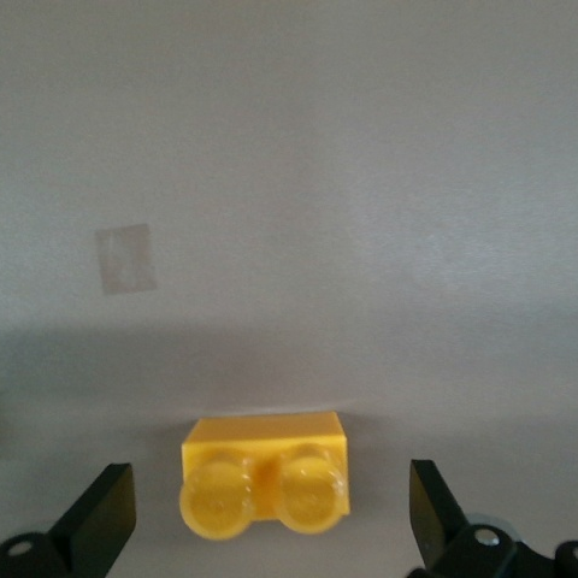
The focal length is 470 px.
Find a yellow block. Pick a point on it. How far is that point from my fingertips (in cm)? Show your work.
Where the fingertips would meet: pixel (274, 470), depth ~ 16.4 cm
Yellow block: pixel (255, 466), depth ~ 17.5 cm
Forward = object depth - fingertip depth = 17.5 - 16.4 = 1.1 cm
Right of the fingertips ~ -0.8 cm
Down from the fingertips ~ 0.3 cm
Straight-line distance = sqrt(forward**2 + right**2 + down**2) = sqrt(1.1**2 + (-0.8)**2 + 0.3**2) = 1.4 cm
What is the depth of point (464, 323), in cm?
21.7
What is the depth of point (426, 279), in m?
0.22
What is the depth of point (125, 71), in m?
0.21
